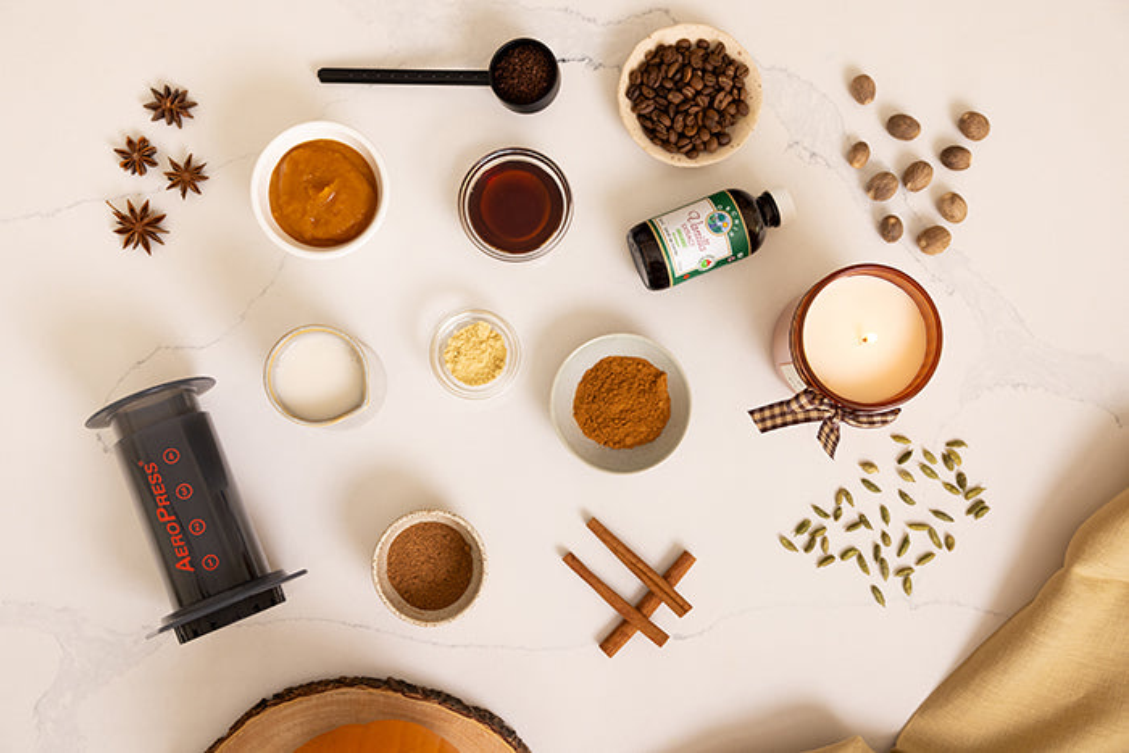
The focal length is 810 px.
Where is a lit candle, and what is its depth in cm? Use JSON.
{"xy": [860, 337], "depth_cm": 45.5}
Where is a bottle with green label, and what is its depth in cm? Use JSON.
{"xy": [705, 234], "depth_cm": 46.4}
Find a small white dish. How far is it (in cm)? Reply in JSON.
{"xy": [734, 129], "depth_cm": 48.5}
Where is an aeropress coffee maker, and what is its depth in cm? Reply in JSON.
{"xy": [189, 510], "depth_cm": 45.0}
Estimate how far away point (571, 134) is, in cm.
50.7
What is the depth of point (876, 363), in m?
0.457
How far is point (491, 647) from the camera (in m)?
0.508
